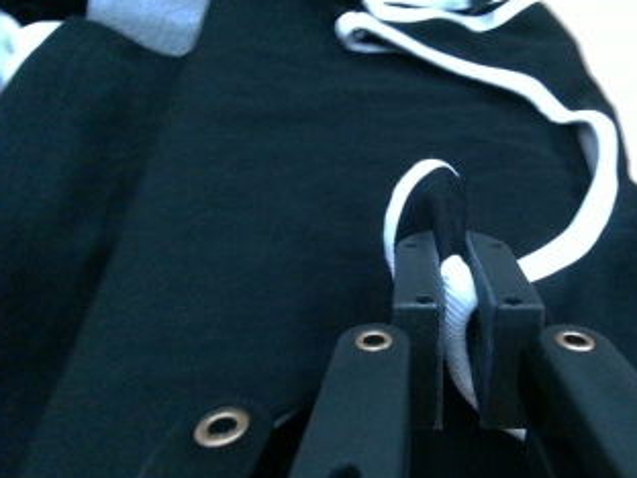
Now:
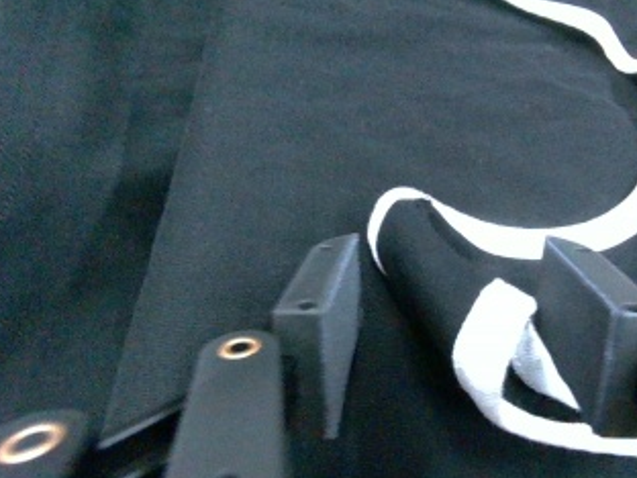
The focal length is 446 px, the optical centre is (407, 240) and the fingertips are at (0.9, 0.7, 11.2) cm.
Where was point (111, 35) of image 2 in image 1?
[99, 127]
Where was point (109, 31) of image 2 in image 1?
[97, 124]
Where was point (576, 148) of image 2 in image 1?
[508, 195]
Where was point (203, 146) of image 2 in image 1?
[140, 216]
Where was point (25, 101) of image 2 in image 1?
[15, 188]
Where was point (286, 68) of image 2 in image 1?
[224, 145]
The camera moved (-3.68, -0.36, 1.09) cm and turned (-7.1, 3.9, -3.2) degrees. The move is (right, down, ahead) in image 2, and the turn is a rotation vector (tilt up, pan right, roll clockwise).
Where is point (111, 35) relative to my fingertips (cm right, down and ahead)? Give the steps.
In image 1: (99, 127)
Lens distortion: small
Corrected for the turn = (99, 127) rotated by (7.1, -3.9, 3.2) degrees = (46, 38)
Disparity in x = 46 - 111 = -65 px
Pixels from centre = 46 - 407 = -361 px
Depth = (focal length × move right - pixels from centre × move ahead) / disparity = (446 × (-3.68) - (-361) × 1.09) / (-65) = (-1641.28 - (-393.49)) / (-65) = -1247.79 / (-65) = 19.2 cm
Right of the camera ≈ -12.9 cm
Down from the camera ≈ -8.9 cm
From the fingertips = (right, down, depth) - fingertips = (-12.9, -8.9, 19.2) - (0.9, 0.7, 11.2) = (-13.8, -9.6, 8.0) cm
If I closed now, would that point be between the fingertips? no
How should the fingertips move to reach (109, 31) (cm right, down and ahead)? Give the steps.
In image 1: (97, 124)
Lens distortion: small
Corrected for the turn = (97, 124) rotated by (7.1, -3.9, 3.2) degrees = (43, 35)
Disparity in x = 43 - 109 = -66 px
Pixels from centre = 43 - 407 = -364 px
Depth = (focal length × move right - pixels from centre × move ahead) / disparity = (446 × (-3.68) - (-364) × 1.09) / (-66) = (-1641.28 - (-396.76)) / (-66) = -1244.52 / (-66) = 18.9 cm
Right of the camera ≈ -12.8 cm
Down from the camera ≈ -8.9 cm
From the fingertips = (right, down, depth) - fingertips = (-12.8, -8.9, 18.9) - (0.9, 0.7, 11.2) = (-13.7, -9.6, 7.7) cm
If I closed now, would that point be between the fingertips? no
